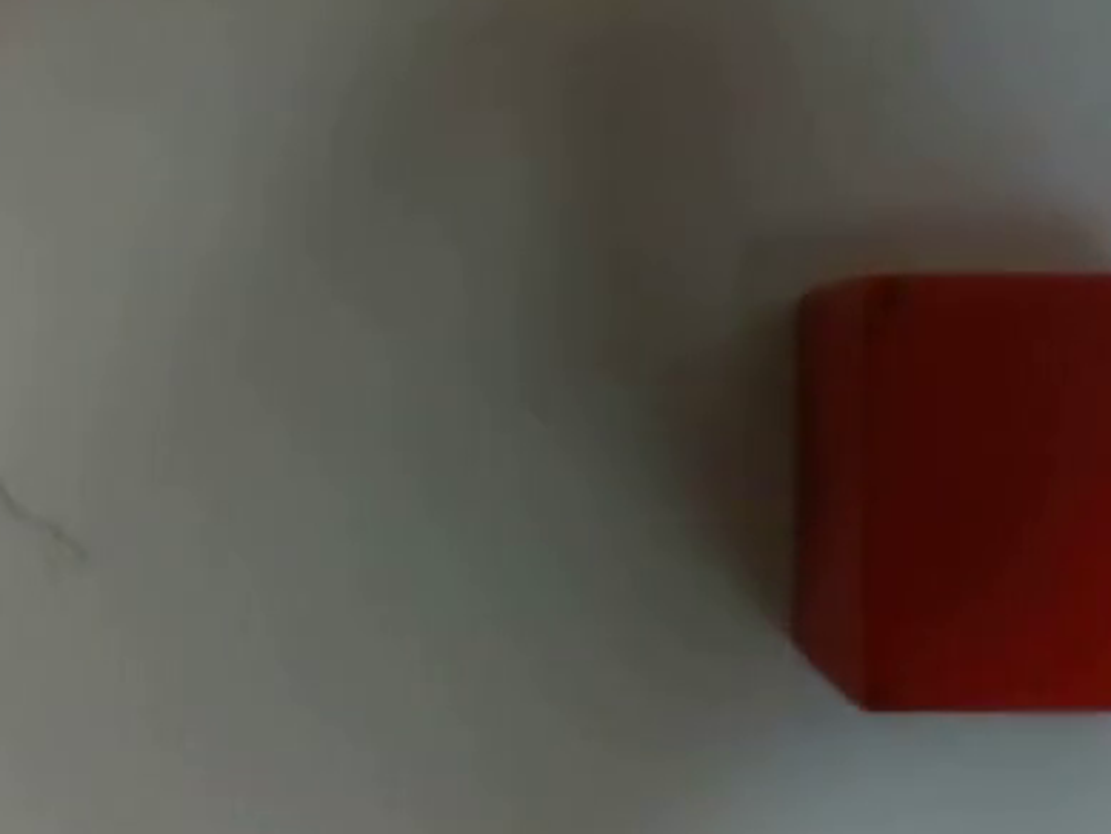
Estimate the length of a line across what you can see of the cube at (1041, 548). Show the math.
Physical span ~ 4.7 cm
Opposite edges: (1041, 275), (1041, 709)
Span in pixels = 709 - 275 = 434 px
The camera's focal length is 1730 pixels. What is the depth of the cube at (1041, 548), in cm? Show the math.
Depth = focal length * physical span / span in pixels = 1730 * 4.7 / 434 = 18.7 cm
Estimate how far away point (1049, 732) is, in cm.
24.2
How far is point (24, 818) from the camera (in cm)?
23.2
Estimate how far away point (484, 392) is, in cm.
23.3
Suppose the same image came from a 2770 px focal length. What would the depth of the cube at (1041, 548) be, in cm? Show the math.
Depth = focal length * physical span / span in pixels = 2770 * 4.7 / 434 = 30.0 cm
